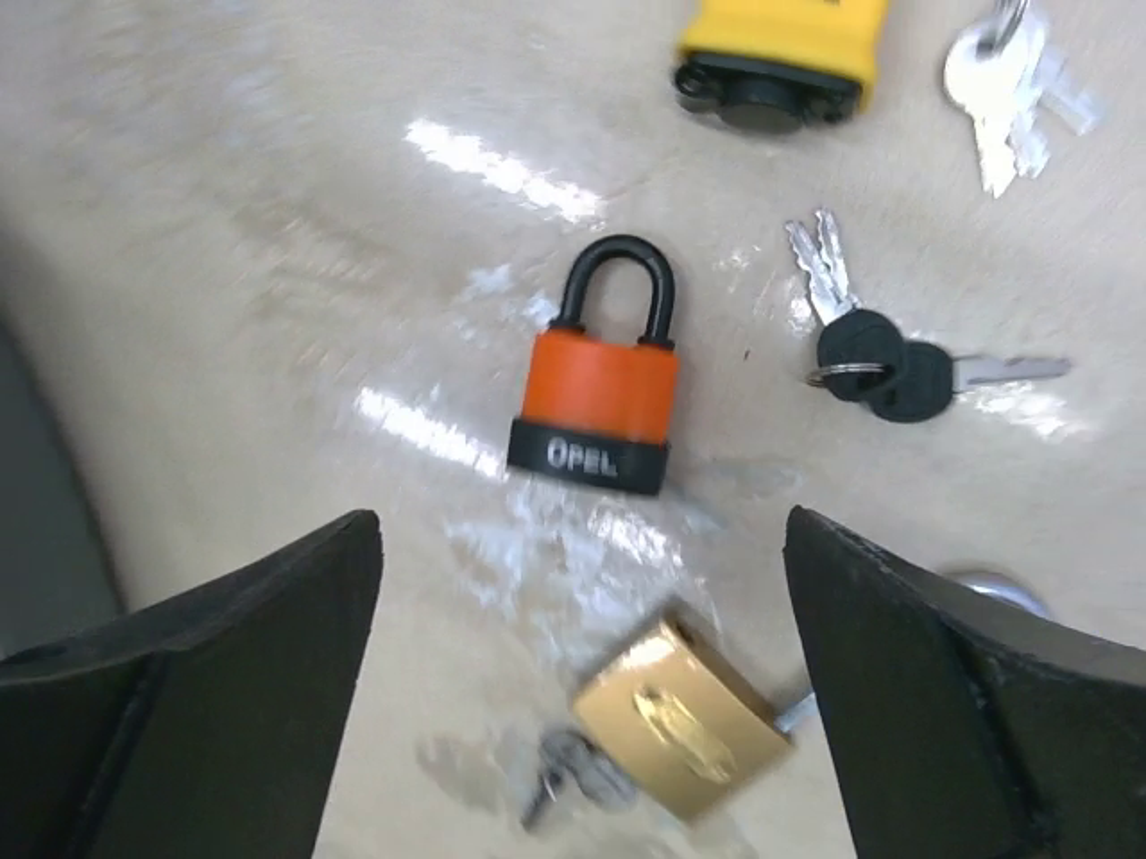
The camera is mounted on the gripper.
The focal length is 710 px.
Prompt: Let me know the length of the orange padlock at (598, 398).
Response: 71 mm

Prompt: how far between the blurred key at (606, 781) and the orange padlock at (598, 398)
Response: 138 mm

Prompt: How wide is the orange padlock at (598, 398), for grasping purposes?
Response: 41 mm

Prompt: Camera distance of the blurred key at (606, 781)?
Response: 242 mm

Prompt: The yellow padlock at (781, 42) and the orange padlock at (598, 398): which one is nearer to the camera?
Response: the yellow padlock

